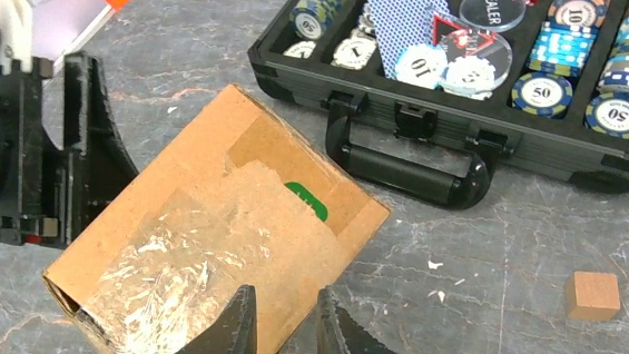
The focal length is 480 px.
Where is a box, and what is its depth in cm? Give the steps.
Position in the image: (239, 173)
Opposite edges: (137, 178), (292, 329)
Size in pixels = √((292 − 137)² + (329 − 178)²) = 216 px
Real size ≈ 8.9 cm
Depth = focal length × real size / size in pixels = 480 × 8.9 / 216 = 19.8 cm
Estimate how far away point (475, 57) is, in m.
0.37
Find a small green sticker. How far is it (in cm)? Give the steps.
Position in the image: (305, 195)
Opposite edges: (290, 181), (327, 216)
Size in pixels = √((327 − 290)² + (216 − 181)²) = 51 px
Real size ≈ 2.2 cm
Depth = focal length × real size / size in pixels = 480 × 2.2 / 51 = 20.7 cm
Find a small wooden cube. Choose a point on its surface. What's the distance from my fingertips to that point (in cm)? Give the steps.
Where the fingertips would meet: pixel (289, 295), depth ≈ 15.0 cm
Small wooden cube: pixel (593, 301), depth ≈ 30.6 cm
Ahead = object depth − fingertip depth = 30.6 − 15.0 = 15.6 cm
Right of the fingertips ≈ 19.3 cm
Down from the fingertips ≈ 2.2 cm
Distance = √(ahead² + right² + down²) = √(15.6² + 19.3² + 2.2²) = 24.9 cm
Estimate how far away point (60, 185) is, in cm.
24.3
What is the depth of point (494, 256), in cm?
35.8
